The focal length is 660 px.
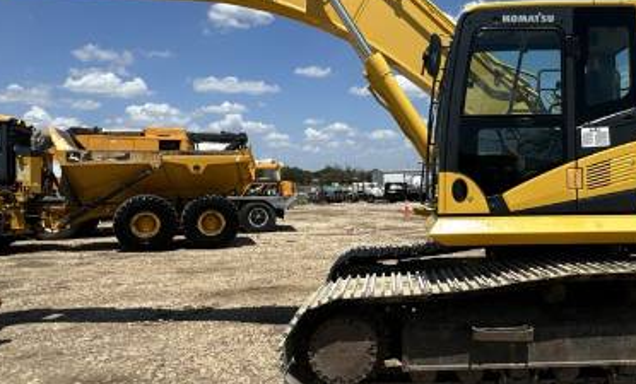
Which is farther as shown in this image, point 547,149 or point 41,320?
point 41,320

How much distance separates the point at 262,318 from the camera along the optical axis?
8094 millimetres

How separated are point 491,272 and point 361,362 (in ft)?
3.95

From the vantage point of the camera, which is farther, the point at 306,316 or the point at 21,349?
the point at 21,349

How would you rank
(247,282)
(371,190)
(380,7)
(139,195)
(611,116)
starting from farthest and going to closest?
1. (371,190)
2. (139,195)
3. (247,282)
4. (380,7)
5. (611,116)

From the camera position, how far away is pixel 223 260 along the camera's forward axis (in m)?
13.6

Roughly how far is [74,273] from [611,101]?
33.0ft

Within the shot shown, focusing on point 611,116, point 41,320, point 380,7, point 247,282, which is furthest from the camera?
point 247,282

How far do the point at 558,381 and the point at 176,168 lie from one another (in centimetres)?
1235

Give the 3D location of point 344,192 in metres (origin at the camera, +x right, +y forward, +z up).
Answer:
(2.12, 50.38, 0.05)

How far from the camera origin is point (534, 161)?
4958mm

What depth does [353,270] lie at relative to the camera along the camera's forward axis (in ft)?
20.2

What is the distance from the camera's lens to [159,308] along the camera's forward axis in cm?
900

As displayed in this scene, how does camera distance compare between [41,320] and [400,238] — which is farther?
[400,238]

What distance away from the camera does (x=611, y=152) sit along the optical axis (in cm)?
481

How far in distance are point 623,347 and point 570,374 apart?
451 millimetres

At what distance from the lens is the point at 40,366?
6.60 metres

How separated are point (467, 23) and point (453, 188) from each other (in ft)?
4.38

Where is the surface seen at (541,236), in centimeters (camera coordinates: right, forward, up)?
(169, 487, -34)

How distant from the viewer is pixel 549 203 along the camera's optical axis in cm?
494

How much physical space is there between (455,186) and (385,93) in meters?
1.58

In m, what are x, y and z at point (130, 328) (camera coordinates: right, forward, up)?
(-2.04, 7.86, -1.49)

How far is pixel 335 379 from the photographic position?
5072 millimetres
